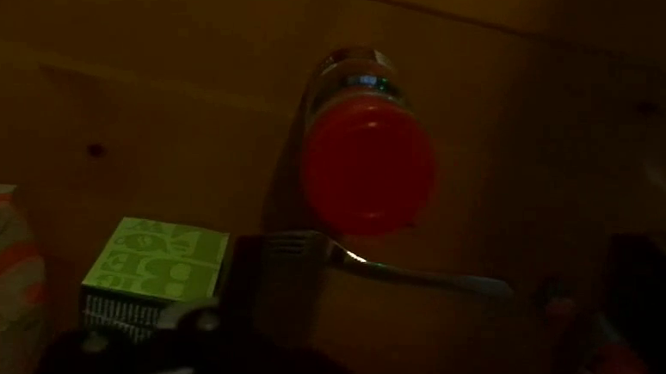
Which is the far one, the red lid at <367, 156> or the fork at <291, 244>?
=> The fork
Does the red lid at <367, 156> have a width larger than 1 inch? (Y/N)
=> Y
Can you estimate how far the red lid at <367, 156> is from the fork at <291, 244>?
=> About 18.6 centimeters
